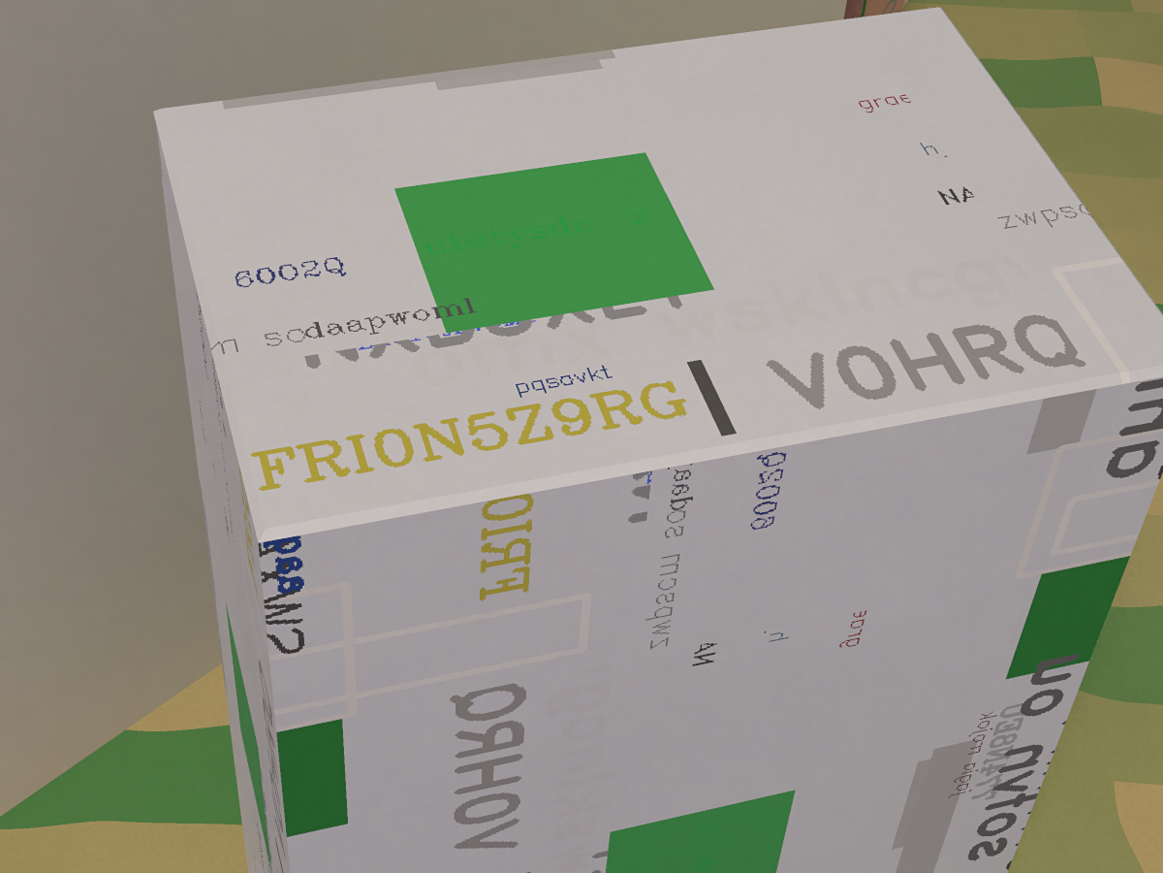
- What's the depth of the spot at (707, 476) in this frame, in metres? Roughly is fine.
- About 0.18 m.
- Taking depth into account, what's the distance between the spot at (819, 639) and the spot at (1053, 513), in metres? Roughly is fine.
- About 0.03 m.
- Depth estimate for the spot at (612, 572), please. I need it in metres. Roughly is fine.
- About 0.19 m.
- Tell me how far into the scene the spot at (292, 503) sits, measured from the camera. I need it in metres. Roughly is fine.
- About 0.17 m.
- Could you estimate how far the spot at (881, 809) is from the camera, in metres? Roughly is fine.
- About 0.24 m.
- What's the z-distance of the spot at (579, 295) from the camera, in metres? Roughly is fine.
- About 0.20 m.
